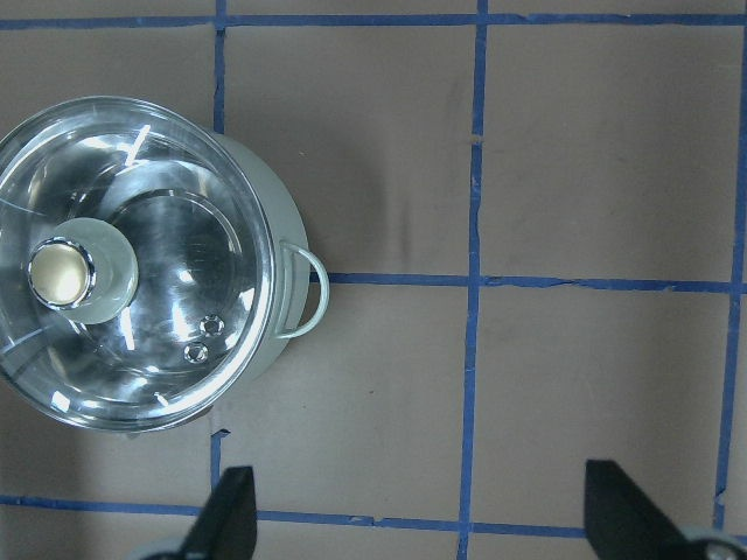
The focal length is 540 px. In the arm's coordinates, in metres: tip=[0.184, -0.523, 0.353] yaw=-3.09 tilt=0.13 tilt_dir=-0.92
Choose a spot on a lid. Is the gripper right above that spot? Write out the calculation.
Lid: pixel (120, 162)
Going straight down, the gripper lands at: (419, 339)
Offset right in the picture ~ -0.238 m
Offset up in the picture ~ 0.158 m
Picture right, in the arm's axes = (cos(yaw), sin(yaw)) = (cos(-3.09), sin(-3.09)) = (-0.999, -0.052)
Picture up, in the arm's axes = (-sin(yaw), cos(yaw)) = (0.052, -0.999)
Move = offset right * picture right + offset up * picture up = -0.238 * (-0.999, -0.052) + 0.158 * (0.052, -0.999) = (0.246, -0.145) m
New position = tip + move = (0.184, -0.523) + (0.246, -0.145) = (0.430, -0.668) m
Distance to move = sqrt(0.246**2 + (-0.145)**2) = 0.286 m
Lined up (within 0.02 m)? 0.286 >= 0.02, so no
